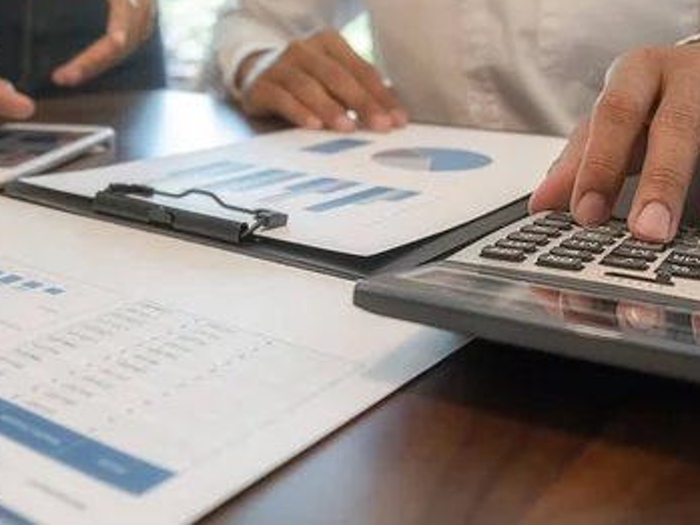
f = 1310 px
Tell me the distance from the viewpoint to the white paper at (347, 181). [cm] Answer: 67.0
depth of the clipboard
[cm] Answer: 57.7
